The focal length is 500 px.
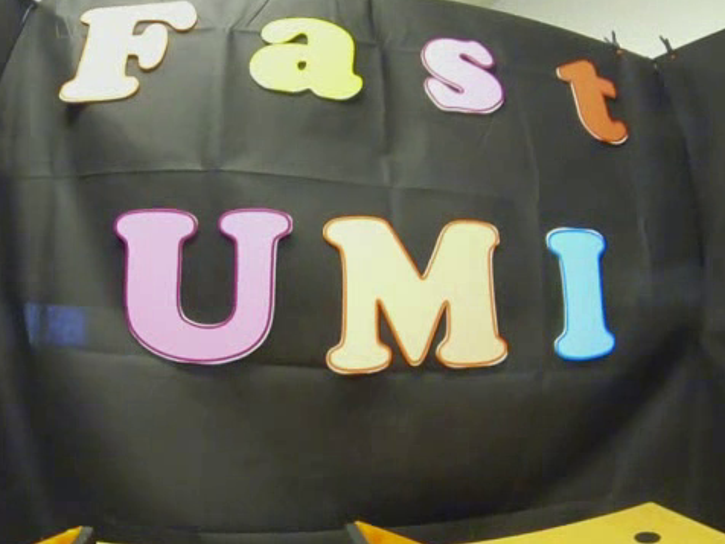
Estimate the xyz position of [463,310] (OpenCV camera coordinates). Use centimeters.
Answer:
(18.4, 7.4, 85.4)

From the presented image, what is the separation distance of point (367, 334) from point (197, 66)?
0.695 meters

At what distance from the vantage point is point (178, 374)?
0.756 metres

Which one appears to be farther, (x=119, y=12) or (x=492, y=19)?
(x=492, y=19)

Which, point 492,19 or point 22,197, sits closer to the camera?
point 22,197

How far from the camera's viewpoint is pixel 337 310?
0.821 metres

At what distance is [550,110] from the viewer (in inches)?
38.69

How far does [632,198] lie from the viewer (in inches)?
37.87

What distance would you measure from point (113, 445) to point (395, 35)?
1.111 metres

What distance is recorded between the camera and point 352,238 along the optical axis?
2.778 ft

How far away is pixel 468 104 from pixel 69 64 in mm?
869

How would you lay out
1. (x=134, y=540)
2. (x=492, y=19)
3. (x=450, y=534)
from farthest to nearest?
1. (x=492, y=19)
2. (x=450, y=534)
3. (x=134, y=540)

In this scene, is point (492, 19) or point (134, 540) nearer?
point (134, 540)

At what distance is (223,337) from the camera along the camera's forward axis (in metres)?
0.782

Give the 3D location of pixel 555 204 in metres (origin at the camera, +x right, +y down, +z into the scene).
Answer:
(0.403, -0.155, 0.933)

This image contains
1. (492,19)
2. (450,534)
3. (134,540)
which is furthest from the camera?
(492,19)

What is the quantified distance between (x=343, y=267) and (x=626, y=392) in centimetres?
66.8

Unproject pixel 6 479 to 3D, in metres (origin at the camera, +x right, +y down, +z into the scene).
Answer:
(-0.646, 0.454, 0.649)

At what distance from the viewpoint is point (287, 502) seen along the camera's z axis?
29.50 inches

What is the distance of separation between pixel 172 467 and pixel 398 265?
1.836 ft

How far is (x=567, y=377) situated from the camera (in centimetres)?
87.9

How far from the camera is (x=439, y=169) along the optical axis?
909 mm

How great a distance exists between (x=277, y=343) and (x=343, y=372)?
0.409 ft
